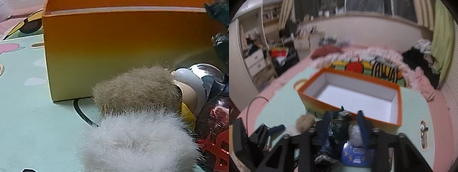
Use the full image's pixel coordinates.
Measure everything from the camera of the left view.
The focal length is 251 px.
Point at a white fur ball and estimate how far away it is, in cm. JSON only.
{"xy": [140, 162], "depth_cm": 10.2}
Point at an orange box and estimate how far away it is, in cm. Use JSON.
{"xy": [136, 44], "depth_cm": 17.6}
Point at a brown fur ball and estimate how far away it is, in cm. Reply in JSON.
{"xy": [136, 91], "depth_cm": 13.0}
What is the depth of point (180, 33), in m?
0.178
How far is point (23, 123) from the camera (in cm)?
16.4
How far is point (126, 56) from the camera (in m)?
0.180
